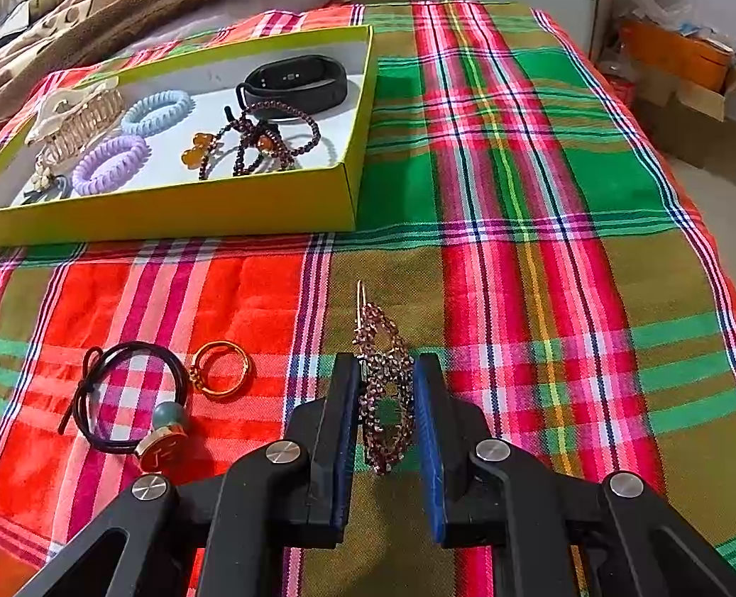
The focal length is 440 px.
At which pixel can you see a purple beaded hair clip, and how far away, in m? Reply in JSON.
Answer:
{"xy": [382, 386], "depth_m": 0.124}

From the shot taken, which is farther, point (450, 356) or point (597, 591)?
point (450, 356)

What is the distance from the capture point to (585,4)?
593 millimetres

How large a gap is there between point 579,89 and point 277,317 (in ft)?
0.720

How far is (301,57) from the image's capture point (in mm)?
247

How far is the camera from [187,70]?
264 mm

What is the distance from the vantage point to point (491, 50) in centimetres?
26.2

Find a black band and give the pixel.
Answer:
[297,84]

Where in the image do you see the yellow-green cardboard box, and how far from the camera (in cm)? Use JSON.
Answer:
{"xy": [159, 212], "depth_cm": 17.2}

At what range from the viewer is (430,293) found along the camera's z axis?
6.18 inches

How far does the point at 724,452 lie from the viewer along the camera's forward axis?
10.4cm

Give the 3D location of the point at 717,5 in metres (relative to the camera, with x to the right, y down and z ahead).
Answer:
(0.899, -0.727, 0.649)

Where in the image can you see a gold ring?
(221, 368)

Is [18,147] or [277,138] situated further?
[18,147]

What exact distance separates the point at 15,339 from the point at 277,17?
1.104 feet

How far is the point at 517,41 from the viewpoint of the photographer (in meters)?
0.270

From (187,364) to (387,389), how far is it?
7.8 centimetres

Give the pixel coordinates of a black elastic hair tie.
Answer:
[134, 396]

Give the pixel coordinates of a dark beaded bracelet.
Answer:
[262, 144]

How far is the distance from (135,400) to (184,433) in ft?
0.109

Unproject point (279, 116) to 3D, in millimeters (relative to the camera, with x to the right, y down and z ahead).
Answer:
(-51, -103, 230)

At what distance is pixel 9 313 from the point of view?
17.6 cm

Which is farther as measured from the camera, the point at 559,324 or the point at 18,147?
the point at 18,147
